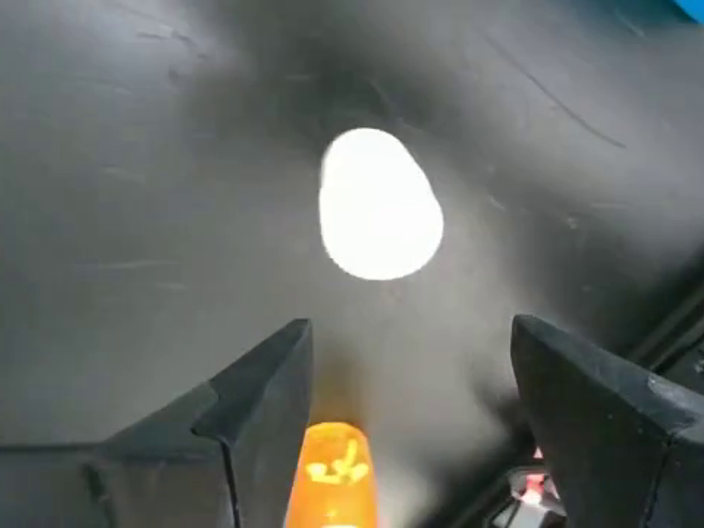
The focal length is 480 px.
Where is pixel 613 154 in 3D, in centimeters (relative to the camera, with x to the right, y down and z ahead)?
(10.5, -4.4, 18.3)

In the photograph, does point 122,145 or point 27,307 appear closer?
point 122,145

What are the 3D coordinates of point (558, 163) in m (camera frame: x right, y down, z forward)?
(0.082, -0.040, 0.185)

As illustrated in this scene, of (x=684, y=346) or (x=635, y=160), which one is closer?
(x=635, y=160)

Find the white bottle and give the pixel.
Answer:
(380, 203)

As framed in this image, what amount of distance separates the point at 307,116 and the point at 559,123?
0.317ft

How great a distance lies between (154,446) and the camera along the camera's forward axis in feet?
0.181

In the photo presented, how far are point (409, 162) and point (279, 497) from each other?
0.403 feet

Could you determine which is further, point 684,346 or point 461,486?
point 461,486

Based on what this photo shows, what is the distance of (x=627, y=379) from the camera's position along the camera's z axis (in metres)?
0.073

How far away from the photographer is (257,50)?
0.169 meters

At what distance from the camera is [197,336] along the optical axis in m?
0.220

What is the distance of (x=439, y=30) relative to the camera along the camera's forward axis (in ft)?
0.543

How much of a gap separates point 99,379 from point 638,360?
257 millimetres

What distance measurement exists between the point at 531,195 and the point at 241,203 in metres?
0.118

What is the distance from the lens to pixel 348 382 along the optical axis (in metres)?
0.230

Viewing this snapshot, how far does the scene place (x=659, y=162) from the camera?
0.605ft

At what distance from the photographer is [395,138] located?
18.2cm
